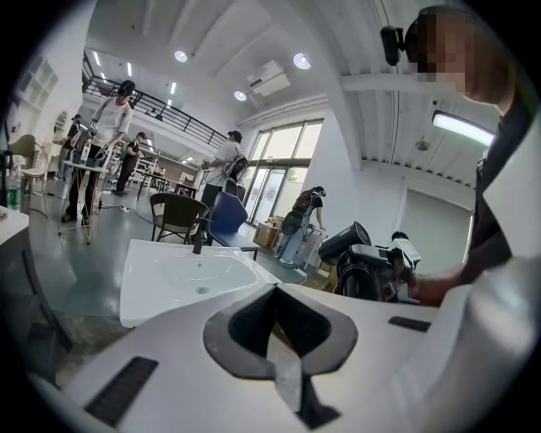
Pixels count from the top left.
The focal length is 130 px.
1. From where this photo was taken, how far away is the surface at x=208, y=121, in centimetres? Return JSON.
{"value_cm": 470.3}
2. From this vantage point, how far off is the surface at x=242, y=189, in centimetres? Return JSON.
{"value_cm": 485.9}
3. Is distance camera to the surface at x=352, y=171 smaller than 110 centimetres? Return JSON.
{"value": false}
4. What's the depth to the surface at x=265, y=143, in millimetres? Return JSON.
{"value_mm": 5114}
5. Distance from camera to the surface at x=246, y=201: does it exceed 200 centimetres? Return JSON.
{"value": true}
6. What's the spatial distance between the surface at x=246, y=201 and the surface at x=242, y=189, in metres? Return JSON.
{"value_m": 0.523}
